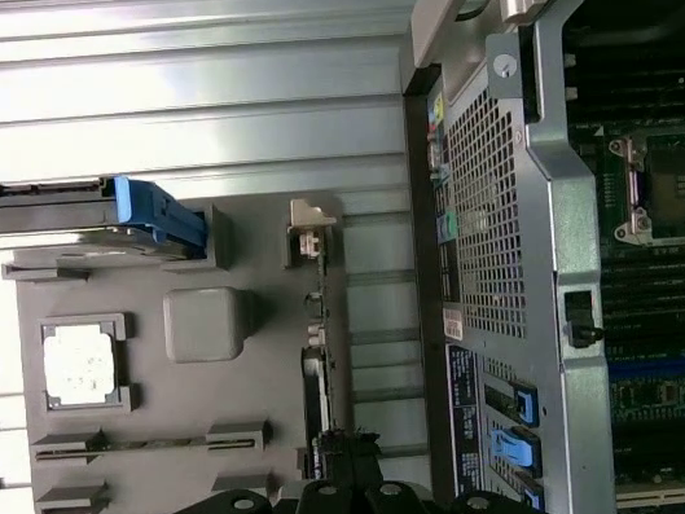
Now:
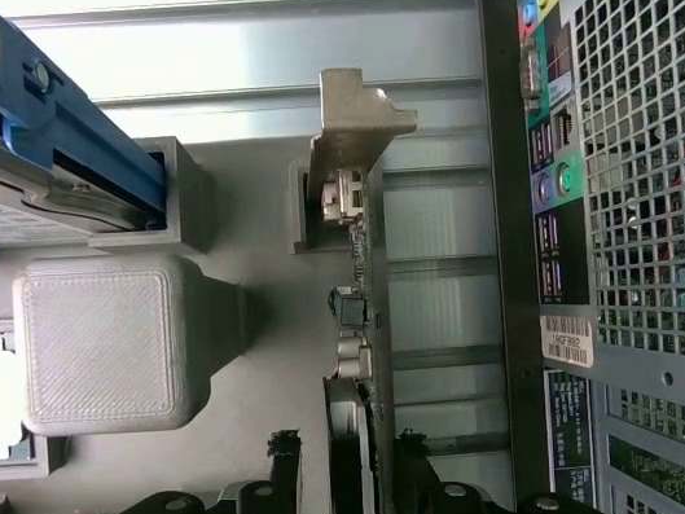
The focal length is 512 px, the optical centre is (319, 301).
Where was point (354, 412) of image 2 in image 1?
[317, 364]
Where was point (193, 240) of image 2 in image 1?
[222, 263]
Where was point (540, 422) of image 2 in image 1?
[443, 378]
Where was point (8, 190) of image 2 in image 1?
[137, 250]
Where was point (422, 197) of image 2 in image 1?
[369, 231]
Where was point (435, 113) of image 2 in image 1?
[378, 175]
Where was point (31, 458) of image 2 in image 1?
[119, 402]
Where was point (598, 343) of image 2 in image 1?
[465, 326]
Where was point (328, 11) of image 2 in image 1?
[306, 107]
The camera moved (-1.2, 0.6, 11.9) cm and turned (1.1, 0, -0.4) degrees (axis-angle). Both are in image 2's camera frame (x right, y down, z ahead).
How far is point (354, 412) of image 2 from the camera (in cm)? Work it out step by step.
Same point in image 1: (317, 364)
Lens distortion: small
Without the rotation = (317, 364) rotated by (-1.1, 0, 0.4) degrees = (317, 374)
Disparity in y = 374 - 412 = -38 px
Pixels from centre = 374 - 301 = 73 px
Depth = (focal length × move down - pixels from centre × move ahead) / disparity = (512 × 0.6 - 73 × 11.9) / (-38) = (307.2 - 868.7) / (-38) = -561.5 / (-38) = 14.8 cm
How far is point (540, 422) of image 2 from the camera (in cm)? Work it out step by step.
Same point in image 1: (443, 378)
Lens distortion: small
Without the rotation = (443, 378) rotated by (-1.1, 0, 0.4) degrees = (443, 389)
Disparity in x = 443 - 540 = -97 px
Pixels from centre = 443 - 319 = 124 px
Depth = (focal length × move right - pixels from centre × move ahead) / disparity = (512 × (-1.2) - 124 × 11.9) / (-97) = (-614.4 - 1475.6) / (-97) = -2090 / (-97) = 21.5 cm
